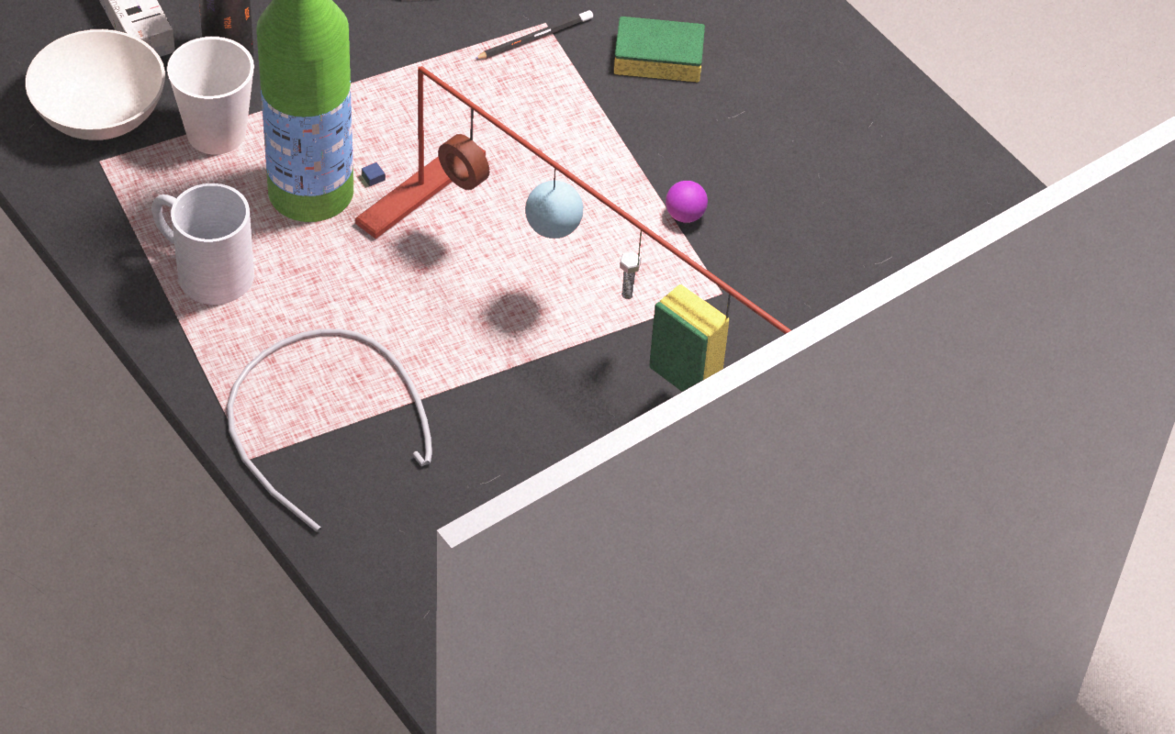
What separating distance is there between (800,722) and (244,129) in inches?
32.90

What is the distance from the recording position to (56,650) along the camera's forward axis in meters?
3.315

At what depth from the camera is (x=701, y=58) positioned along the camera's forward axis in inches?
114.91

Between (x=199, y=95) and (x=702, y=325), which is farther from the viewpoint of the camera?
(x=199, y=95)

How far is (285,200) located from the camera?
109.22 inches

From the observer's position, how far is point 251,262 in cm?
271.9

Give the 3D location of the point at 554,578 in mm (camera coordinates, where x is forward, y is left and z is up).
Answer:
(2254, 27, -173)

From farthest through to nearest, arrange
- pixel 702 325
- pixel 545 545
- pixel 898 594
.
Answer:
pixel 898 594
pixel 702 325
pixel 545 545

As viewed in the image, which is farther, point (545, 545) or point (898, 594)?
point (898, 594)

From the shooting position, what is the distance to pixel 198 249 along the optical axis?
2654 mm

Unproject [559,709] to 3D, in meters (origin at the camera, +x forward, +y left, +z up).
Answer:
(2.434, 0.025, -0.303)

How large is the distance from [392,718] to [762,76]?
905 mm

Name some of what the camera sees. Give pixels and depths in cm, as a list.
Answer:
- bowl (95, 83): 289.0 cm

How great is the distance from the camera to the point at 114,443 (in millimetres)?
3507

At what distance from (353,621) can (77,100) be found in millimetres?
711

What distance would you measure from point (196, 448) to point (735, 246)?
23.13 inches

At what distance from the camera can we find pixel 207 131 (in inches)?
110.49

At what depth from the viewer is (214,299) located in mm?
2713
